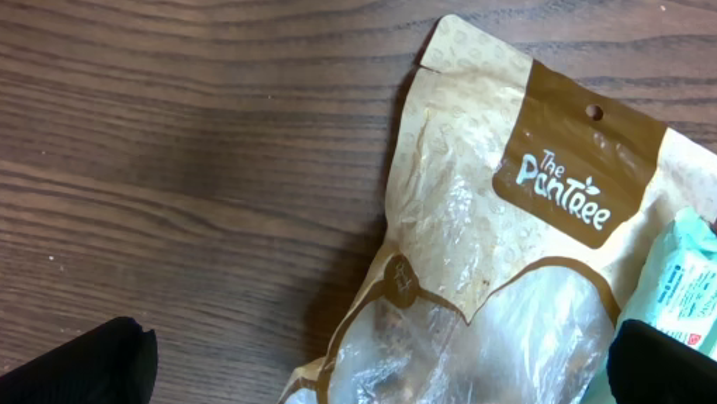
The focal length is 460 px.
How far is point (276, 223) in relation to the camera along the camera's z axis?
21.4 cm

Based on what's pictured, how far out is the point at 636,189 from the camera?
19.1 cm

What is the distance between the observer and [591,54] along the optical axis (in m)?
0.194

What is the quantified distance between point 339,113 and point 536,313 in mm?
122

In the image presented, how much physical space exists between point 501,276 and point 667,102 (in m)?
0.110

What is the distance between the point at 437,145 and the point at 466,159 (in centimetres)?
1.2

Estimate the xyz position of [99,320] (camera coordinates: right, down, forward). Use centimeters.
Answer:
(-12.7, 5.8, 22.7)

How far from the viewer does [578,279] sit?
19.9 cm

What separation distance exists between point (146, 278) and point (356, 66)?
0.141m

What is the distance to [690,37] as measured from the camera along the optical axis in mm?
191

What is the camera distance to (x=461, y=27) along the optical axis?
0.188 meters

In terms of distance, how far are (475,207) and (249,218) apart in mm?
103

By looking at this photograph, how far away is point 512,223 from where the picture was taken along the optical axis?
0.590 ft

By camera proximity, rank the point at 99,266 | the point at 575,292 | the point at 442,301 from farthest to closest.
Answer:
1. the point at 99,266
2. the point at 575,292
3. the point at 442,301

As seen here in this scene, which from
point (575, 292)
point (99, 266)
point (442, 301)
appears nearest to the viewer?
point (442, 301)

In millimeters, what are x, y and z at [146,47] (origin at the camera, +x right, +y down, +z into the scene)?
(-92, -68, 197)

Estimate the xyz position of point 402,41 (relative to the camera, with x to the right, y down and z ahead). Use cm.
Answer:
(1.9, -6.9, 19.5)

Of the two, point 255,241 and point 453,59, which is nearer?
point 453,59

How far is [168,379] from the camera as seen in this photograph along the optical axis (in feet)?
0.765

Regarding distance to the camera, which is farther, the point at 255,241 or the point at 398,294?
the point at 255,241

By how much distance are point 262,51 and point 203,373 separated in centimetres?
15.9

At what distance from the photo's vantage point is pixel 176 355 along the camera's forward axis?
0.230m

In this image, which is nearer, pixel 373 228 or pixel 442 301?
pixel 442 301
